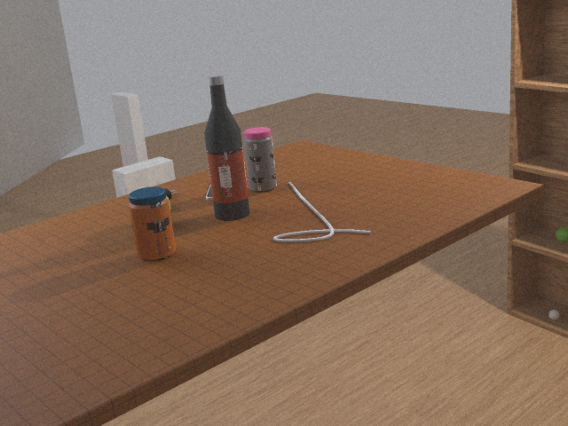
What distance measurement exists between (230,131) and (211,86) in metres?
0.098

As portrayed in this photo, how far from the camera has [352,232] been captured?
55.63 inches

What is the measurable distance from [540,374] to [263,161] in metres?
1.436

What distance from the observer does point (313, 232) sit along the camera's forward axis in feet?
4.687

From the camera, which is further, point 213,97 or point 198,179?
point 198,179

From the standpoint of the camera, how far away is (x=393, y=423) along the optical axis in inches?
92.32

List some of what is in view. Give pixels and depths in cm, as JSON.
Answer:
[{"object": "bottle", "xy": [225, 157], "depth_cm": 149.7}]

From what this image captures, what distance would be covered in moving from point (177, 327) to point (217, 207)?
1.547ft

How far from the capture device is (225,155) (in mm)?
1496

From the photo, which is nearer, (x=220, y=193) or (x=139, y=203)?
(x=139, y=203)

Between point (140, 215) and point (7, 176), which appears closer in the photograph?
point (140, 215)

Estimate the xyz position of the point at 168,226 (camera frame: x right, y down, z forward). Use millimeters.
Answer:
(-217, 26, 1363)

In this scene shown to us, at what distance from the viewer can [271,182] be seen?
66.99 inches

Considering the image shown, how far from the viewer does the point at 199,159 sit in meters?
5.684

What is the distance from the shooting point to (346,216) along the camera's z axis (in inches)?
59.34

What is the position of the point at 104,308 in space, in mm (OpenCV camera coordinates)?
(-296, 157, 1199)

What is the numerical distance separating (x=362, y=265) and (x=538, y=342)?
5.645ft

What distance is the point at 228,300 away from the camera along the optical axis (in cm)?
118.6
